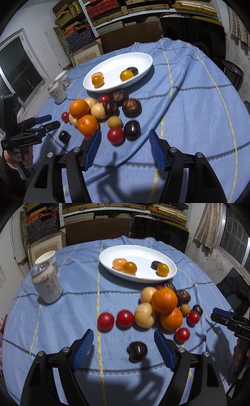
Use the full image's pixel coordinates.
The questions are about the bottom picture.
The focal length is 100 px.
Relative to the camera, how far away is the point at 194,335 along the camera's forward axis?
0.166 meters

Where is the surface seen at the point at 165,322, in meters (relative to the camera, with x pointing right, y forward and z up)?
(0.073, 0.154, -0.029)

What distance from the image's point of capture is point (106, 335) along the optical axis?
16.2cm

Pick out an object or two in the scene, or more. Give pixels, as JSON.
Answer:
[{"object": "white oval plate", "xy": [171, 274]}]

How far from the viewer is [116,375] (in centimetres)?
12.1

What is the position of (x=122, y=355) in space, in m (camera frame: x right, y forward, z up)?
(-0.002, 0.142, -0.081)

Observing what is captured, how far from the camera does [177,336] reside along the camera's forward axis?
15.1 centimetres

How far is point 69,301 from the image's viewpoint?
19.8 centimetres

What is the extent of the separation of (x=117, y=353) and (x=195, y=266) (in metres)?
0.537

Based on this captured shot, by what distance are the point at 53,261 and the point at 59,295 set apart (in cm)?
11.8

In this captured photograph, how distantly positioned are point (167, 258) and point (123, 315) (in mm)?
305

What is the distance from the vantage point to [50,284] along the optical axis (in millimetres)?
160

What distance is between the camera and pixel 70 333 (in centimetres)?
15.5

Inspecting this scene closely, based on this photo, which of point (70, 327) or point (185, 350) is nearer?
point (185, 350)

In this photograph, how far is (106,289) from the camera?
0.225 meters

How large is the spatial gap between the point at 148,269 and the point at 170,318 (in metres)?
0.195

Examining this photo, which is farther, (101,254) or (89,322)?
(101,254)

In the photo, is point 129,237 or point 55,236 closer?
point 55,236
